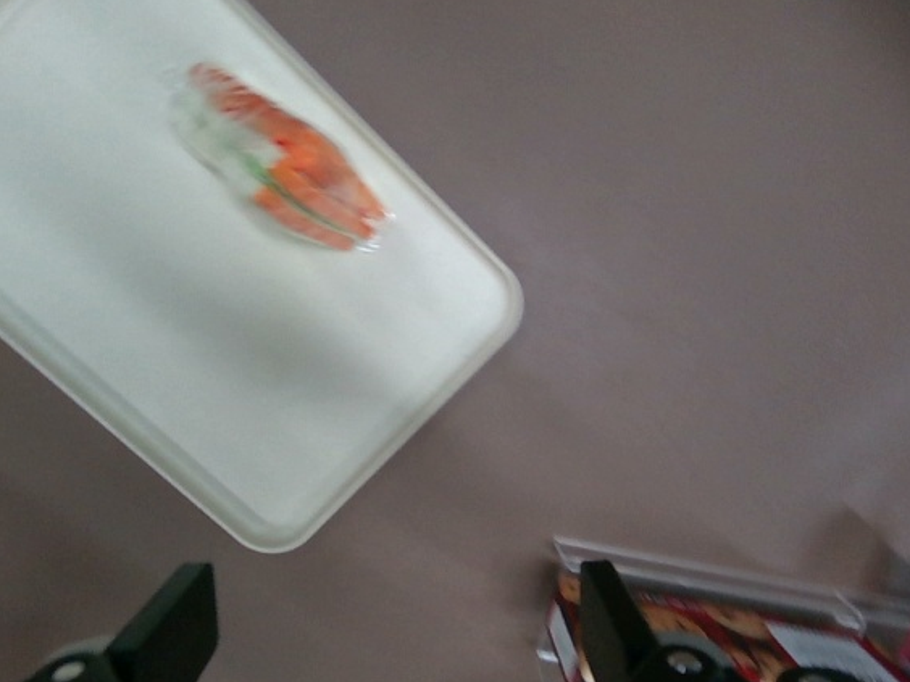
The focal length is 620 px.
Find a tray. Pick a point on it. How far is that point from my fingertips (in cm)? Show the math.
Where the fingertips would meet: pixel (403, 567), depth ≈ 15.5 cm
Tray: pixel (262, 361), depth ≈ 42.9 cm
Forward = object depth - fingertip depth = 42.9 - 15.5 = 27.4 cm
Right of the fingertips ≈ -11.5 cm
Down from the fingertips ≈ -4.8 cm
Distance = sqrt(forward^2 + right^2 + down^2) = sqrt(27.4^2 + (-11.5)^2 + (-4.8)^2) = 30.1 cm
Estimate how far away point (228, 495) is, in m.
0.441
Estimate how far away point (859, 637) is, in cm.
45.0
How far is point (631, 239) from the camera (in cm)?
43.2
